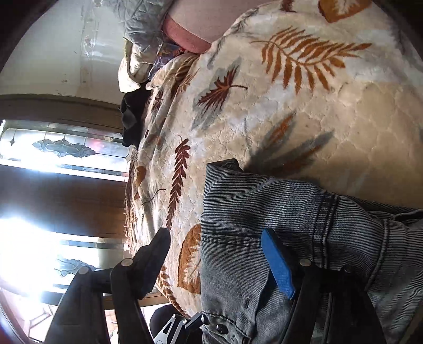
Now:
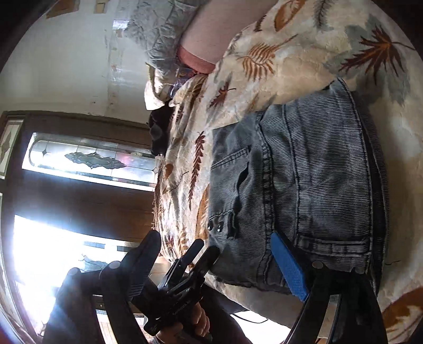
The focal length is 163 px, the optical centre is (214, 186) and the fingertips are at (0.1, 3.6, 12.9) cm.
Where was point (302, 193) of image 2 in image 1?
out of view
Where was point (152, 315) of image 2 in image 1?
out of view
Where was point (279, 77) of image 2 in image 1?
[343, 104]
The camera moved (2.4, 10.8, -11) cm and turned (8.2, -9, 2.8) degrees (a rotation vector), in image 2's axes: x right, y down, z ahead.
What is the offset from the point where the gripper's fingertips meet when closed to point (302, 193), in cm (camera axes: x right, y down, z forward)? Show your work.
Same point in image 1: out of view, so can't triangulate
Depth ≈ 12.1 cm
Right of the camera ≈ 7.3 cm
Down from the camera ≈ 0.5 cm
From the fingertips = (right, down, depth) − fingertips = (7.3, 0.5, 12.1) − (0.1, 3.6, 12.9) = (7.2, -3.1, -0.8) cm
Is that point where the fingertips would close? no
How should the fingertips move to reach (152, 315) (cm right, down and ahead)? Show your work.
Same point in image 1: out of view, so can't triangulate
Depth ≈ 15.1 cm
Right of the camera ≈ -8.0 cm
Down from the camera ≈ 16.6 cm
From the fingertips = (right, down, depth) − fingertips = (-8.0, 16.6, 15.1) − (0.1, 3.6, 12.9) = (-8.1, 13.0, 2.2) cm
Is that point where the fingertips would close? no
